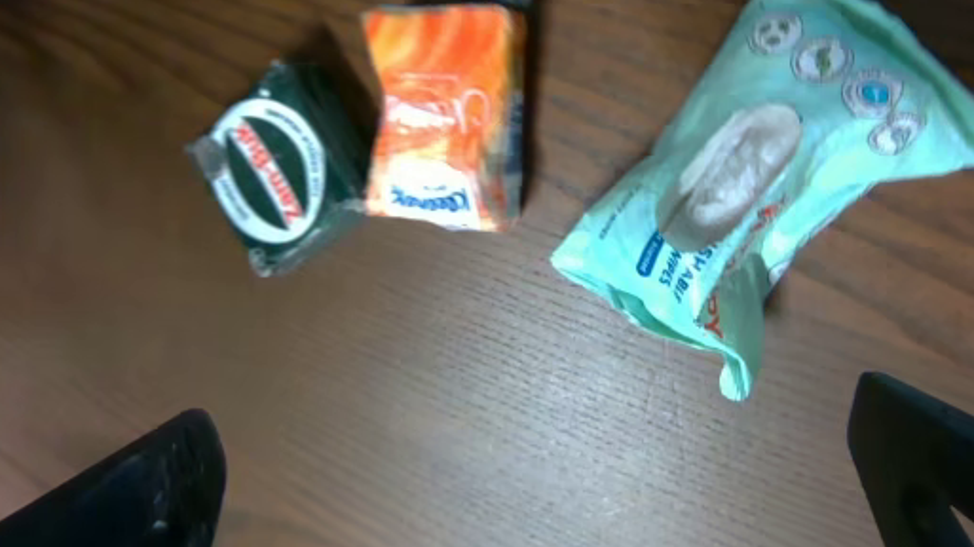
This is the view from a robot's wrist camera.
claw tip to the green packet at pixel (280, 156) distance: 7 in
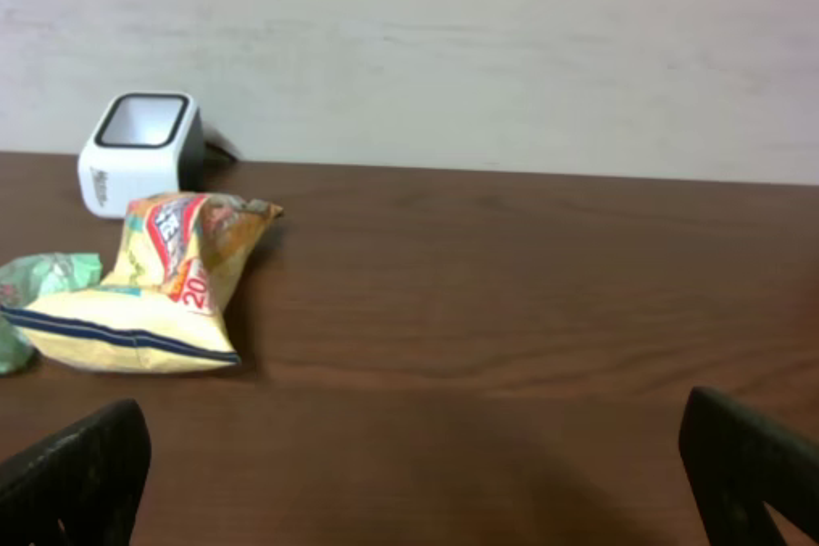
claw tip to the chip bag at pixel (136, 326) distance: 9 in
